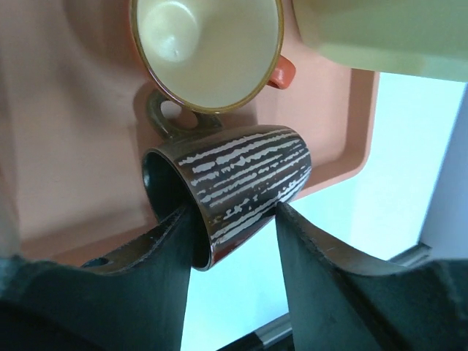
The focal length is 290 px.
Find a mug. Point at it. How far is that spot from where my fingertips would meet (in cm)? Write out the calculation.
Where the fingertips would meet: at (235, 209), depth ≈ 14.9 cm
Mug: at (235, 172), depth ≈ 12.5 cm
Ahead = object depth − fingertip depth = 12.5 − 14.9 = -2.4 cm
Right of the fingertips ≈ 0.0 cm
Down from the fingertips ≈ -1.9 cm
Total distance = √(ahead² + right² + down²) = √((-2.4)² + 0.0² + (-1.9)²) = 3.1 cm
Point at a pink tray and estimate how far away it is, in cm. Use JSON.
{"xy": [77, 133], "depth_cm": 15.2}
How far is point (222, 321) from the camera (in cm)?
27.7
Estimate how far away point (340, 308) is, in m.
0.060
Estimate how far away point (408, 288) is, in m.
0.041
